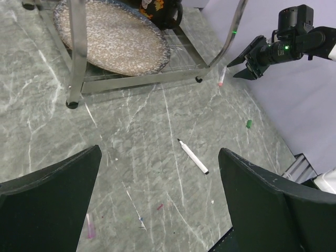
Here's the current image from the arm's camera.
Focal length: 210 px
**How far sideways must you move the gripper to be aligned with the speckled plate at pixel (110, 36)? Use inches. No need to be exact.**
Left: 5 in

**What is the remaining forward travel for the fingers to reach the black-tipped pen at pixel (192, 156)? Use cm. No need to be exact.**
18 cm

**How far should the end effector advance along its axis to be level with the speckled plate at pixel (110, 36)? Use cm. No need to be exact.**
39 cm

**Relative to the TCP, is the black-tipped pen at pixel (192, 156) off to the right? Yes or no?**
Yes

